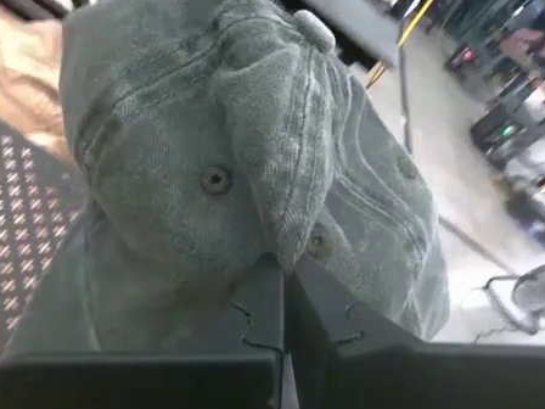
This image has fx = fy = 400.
Query: When you look at this picture and think about how far things are from the camera, which would you say is nearer, the point at x=86, y=83 or the point at x=445, y=199?
Result: the point at x=86, y=83
Query: What distance is the point at x=540, y=62 from the camera at?
Result: 482.7 centimetres
Query: the camera and the point at x=254, y=218 more than 6 centimetres apart? (yes/no)
Result: yes
Query: How far into the scene is the point at x=223, y=136, counting from the camera?
Result: 11.0 centimetres
Query: Which of these two is further from the camera: the point at x=284, y=118, the point at x=471, y=337?
Result: the point at x=471, y=337
